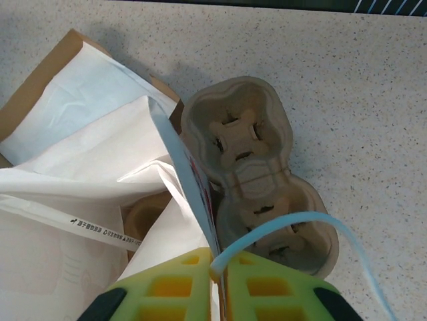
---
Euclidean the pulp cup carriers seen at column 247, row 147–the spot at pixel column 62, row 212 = 19.9cm.
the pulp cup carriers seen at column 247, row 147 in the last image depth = 30.0cm.
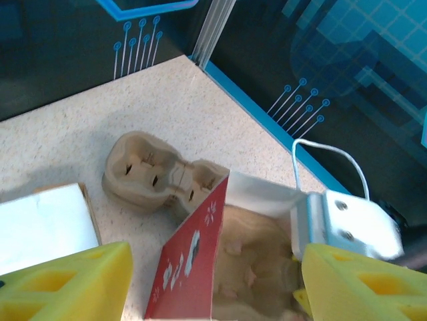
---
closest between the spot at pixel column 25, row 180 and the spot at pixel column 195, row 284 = The spot at pixel column 195, row 284.
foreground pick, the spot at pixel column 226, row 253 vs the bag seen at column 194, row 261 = The bag seen at column 194, row 261.
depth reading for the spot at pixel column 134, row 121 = 53.2cm.
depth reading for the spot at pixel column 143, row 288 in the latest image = 38.0cm.
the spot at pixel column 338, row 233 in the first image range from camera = 32.0cm.
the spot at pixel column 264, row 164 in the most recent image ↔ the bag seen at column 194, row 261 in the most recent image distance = 41.0cm.
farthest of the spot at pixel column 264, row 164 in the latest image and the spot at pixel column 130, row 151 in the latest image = The spot at pixel column 264, row 164 in the latest image.
